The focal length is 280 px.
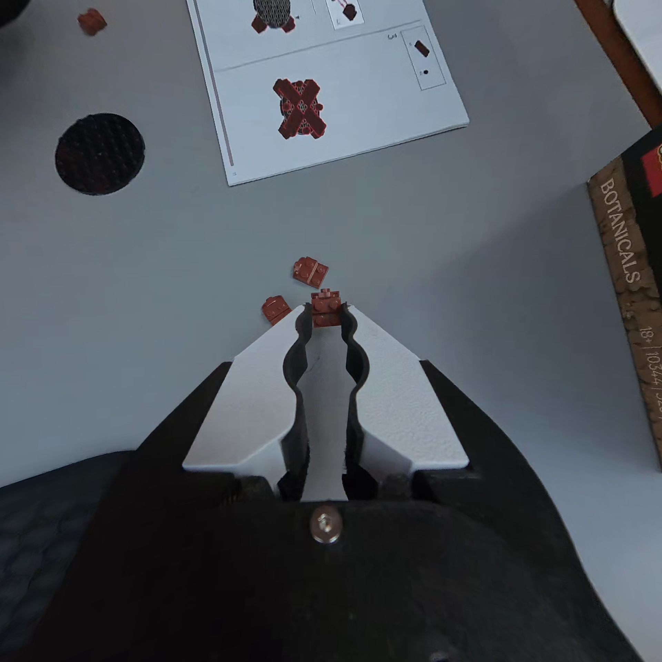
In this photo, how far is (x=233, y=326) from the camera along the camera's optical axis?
0.184m

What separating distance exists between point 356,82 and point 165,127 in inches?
5.71

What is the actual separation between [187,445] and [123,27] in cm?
33.3

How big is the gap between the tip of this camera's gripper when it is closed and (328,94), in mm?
170

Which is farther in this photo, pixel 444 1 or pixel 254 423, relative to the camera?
pixel 444 1

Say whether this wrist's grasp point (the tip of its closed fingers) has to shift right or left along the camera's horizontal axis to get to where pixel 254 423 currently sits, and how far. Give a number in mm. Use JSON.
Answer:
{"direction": "left", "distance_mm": 19}

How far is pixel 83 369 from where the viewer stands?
0.183 metres

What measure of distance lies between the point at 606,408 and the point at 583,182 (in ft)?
0.495

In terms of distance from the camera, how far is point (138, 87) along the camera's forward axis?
0.693 ft

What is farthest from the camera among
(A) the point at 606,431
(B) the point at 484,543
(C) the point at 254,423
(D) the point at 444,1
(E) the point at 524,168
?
(D) the point at 444,1

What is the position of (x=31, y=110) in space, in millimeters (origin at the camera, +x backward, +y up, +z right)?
(-211, 167, -227)

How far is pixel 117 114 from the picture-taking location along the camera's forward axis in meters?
0.208

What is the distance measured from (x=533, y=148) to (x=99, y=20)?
341 millimetres

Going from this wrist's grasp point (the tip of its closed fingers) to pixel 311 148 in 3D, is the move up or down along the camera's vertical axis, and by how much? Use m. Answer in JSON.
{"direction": "up", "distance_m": 0.118}

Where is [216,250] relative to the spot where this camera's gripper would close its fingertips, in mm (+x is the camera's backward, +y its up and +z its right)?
(-39, 42, -77)

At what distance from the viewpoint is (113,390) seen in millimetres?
180

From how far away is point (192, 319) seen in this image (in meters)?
0.186

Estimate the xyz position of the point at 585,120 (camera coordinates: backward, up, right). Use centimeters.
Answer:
(-19.7, 14.9, 18.0)

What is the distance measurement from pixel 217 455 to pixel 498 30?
1.082 feet

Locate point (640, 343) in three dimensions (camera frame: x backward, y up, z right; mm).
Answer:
(-167, -8, 186)

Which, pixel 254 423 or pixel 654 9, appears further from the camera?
pixel 654 9

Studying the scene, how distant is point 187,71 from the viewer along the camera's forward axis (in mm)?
212

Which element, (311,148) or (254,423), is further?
(311,148)

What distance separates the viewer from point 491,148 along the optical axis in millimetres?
196

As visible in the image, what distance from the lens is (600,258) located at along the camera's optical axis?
0.183 metres

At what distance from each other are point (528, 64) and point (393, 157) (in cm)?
12.4

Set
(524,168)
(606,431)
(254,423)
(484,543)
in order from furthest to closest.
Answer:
(524,168) → (606,431) → (254,423) → (484,543)
